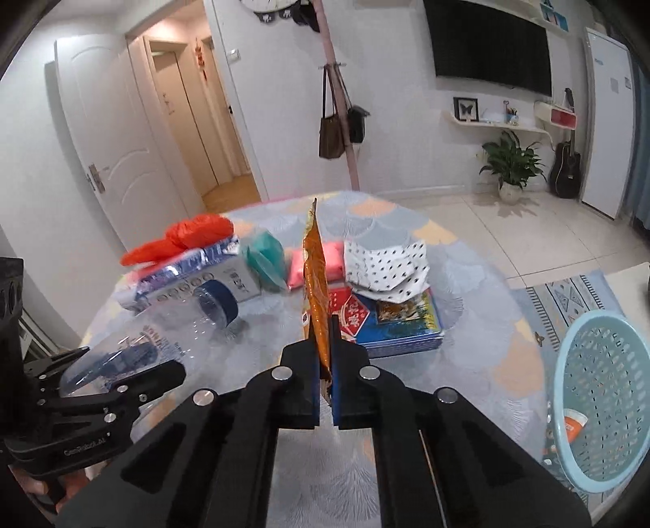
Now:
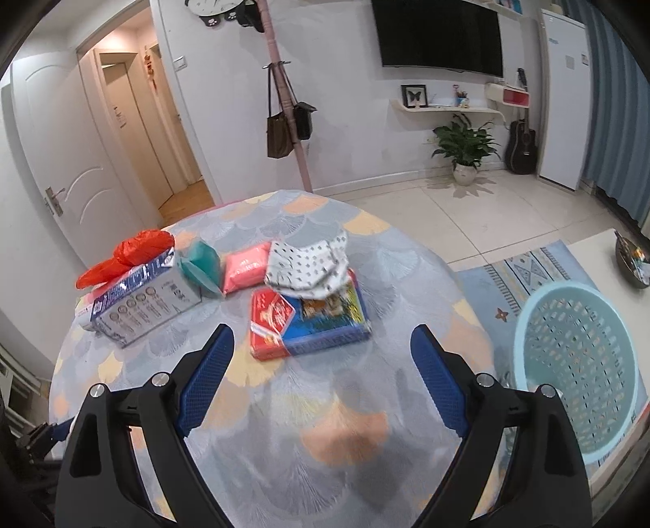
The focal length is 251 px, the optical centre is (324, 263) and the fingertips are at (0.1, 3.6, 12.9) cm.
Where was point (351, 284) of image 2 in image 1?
[426, 291]
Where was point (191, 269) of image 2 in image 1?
[258, 259]
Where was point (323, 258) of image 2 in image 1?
[401, 264]
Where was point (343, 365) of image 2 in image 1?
[412, 372]
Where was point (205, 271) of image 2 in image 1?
[273, 263]
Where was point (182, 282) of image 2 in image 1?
[245, 271]
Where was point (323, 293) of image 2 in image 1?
[402, 298]
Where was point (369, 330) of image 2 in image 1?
[442, 339]
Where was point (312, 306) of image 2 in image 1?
[387, 309]
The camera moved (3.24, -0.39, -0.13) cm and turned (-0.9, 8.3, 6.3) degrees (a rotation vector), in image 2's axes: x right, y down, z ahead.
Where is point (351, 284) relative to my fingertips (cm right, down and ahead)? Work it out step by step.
Match in image 1: (426, 291)
Lens distortion: too large to triangulate
Depth ≈ 18.9 cm
Right of the camera = (x - centre x) * depth / focal length = (351 - 324) * 18.9 / 251 = 2.0 cm
Down from the camera = (y - centre y) * depth / focal length = (284 - 263) * 18.9 / 251 = 1.6 cm
Offset = (right, down, depth) - fingertips = (2.0, 1.6, 18.9) - (0.1, 3.6, 12.9) = (1.9, -2.0, 6.0) cm
Between the fingers? no
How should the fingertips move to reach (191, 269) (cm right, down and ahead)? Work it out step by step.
Match in image 1: (258, 259)
Lens distortion: too large to triangulate
Depth ≈ 20.6 cm
Right of the camera ≈ -12.1 cm
Down from the camera ≈ 0.5 cm
Offset = (right, down, depth) - fingertips = (-12.1, 0.5, 20.6) - (0.1, 3.6, 12.9) = (-12.2, -3.1, 7.7) cm
Between the fingers? no
